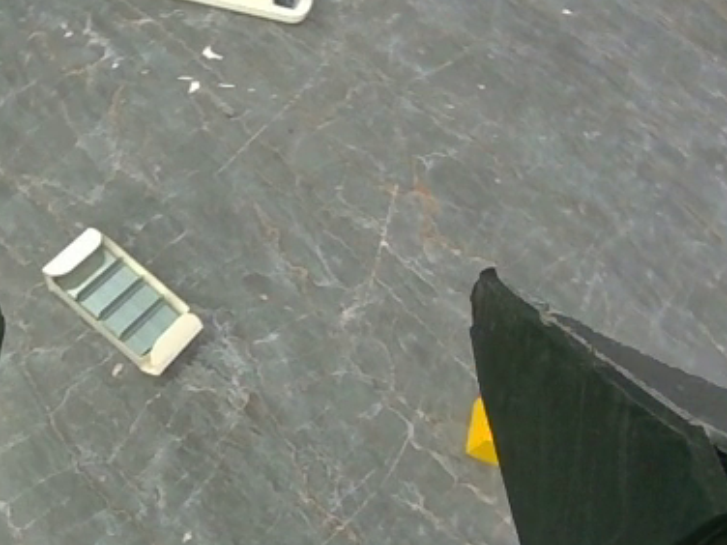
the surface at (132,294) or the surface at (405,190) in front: surface at (132,294)
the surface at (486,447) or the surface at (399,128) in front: surface at (486,447)
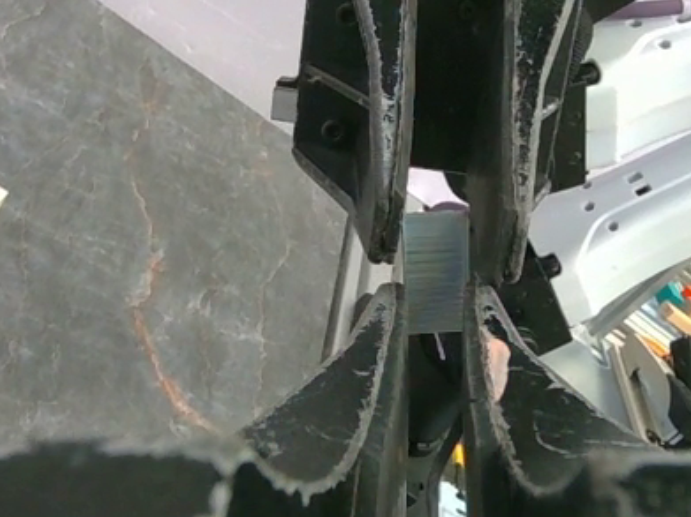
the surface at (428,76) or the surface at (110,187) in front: surface at (428,76)
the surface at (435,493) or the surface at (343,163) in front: surface at (343,163)
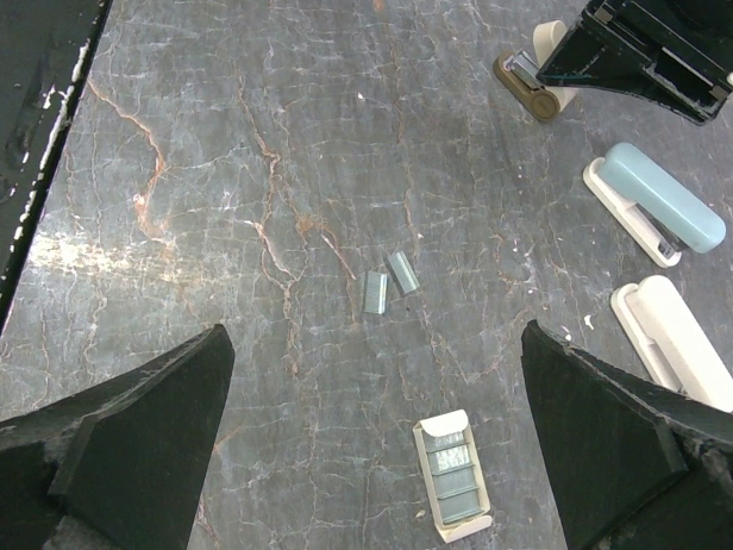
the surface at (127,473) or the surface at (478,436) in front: surface at (127,473)
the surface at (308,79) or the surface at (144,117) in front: surface at (144,117)
